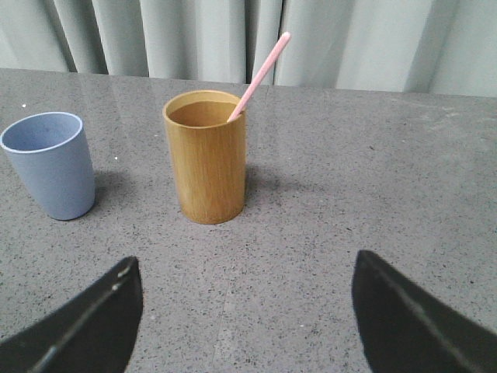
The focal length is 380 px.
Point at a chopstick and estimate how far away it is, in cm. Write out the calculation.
Location: (260, 74)
Endpoints: (231, 121), (288, 33)
Size in the image = √((288 − 231)² + (121 − 33)²) = 105 px
Actual size ≈ 9.8 cm
Distance = focal length × actual size / size in the image = 380 × 9.8 / 105 = 35.5 cm
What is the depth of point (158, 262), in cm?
39.3
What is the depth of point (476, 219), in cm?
44.3
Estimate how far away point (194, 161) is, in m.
0.37
